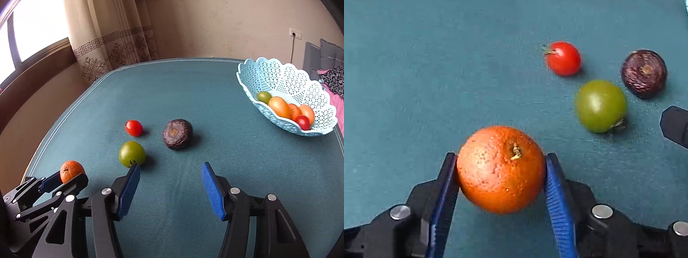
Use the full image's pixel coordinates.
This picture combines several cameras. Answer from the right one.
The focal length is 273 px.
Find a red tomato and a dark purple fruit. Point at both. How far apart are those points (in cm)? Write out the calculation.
Red tomato: pixel (563, 58), depth ≈ 19.9 cm
Dark purple fruit: pixel (644, 73), depth ≈ 19.7 cm
Difference across the image ≈ 6.9 cm
Depth difference = 19.9 - 19.7 = 0.2 cm
Straight-line distance = √(difference across the image² + depth difference²) = √(6.9² + 0.2²) = 6.9 cm
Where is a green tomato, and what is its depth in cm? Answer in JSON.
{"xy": [600, 105], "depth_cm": 16.1}
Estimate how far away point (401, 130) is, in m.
0.165
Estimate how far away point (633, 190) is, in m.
0.150
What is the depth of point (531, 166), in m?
0.107
